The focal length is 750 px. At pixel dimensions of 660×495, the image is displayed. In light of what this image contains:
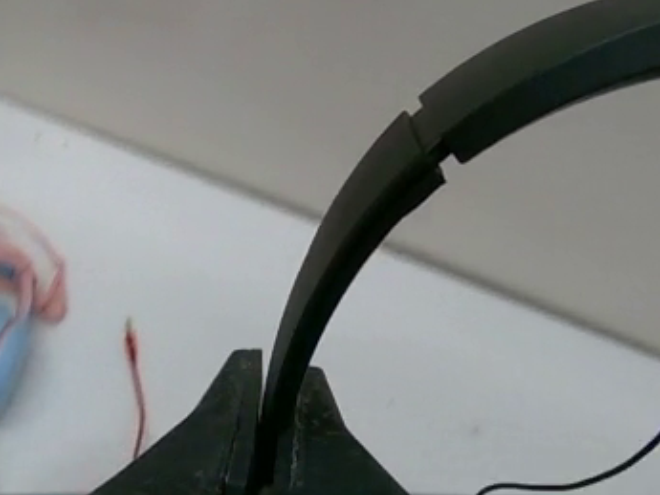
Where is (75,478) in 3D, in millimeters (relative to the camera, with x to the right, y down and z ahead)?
(-180, 164, 518)

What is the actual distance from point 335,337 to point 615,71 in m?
0.569

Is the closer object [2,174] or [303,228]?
[2,174]

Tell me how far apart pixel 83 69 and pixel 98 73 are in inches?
0.53

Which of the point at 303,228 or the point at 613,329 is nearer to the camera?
the point at 303,228

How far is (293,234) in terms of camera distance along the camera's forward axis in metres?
0.681

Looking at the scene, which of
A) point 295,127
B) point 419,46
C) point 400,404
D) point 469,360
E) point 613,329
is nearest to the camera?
point 419,46

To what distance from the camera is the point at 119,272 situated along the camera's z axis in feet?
1.983

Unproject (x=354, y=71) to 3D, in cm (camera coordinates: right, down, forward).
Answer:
(1.7, -12.3, 53.7)

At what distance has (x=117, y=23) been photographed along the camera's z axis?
548 mm

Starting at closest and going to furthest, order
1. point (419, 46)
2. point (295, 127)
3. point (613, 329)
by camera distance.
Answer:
point (419, 46) < point (295, 127) < point (613, 329)

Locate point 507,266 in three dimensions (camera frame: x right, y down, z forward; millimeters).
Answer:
(163, 18, 695)

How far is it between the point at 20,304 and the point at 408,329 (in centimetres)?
33.0

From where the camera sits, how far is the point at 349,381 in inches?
24.90

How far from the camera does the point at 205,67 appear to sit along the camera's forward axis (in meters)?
0.566

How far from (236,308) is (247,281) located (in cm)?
2.8

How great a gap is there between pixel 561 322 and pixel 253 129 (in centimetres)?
36.2

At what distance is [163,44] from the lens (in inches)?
21.82

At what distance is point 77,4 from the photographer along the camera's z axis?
1.773ft

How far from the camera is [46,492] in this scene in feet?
1.664

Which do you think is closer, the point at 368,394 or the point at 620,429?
the point at 368,394

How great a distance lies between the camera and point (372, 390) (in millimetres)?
636

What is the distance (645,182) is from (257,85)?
0.298 metres
